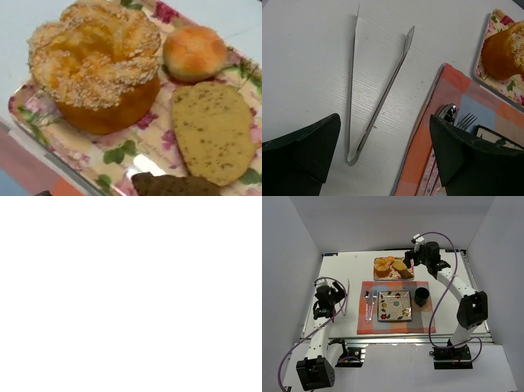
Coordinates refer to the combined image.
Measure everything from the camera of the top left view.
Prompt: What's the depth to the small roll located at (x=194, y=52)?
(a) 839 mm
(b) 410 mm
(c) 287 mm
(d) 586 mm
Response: b

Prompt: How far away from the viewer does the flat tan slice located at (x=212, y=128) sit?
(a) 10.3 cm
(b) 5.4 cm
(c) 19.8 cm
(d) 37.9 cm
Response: d

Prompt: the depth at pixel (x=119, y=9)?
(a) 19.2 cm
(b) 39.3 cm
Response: b

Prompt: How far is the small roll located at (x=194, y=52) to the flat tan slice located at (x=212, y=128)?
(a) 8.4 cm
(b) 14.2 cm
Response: a

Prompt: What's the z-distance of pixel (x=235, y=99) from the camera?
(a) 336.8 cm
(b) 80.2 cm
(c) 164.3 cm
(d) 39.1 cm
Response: d

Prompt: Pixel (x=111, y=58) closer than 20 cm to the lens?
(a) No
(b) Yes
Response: a

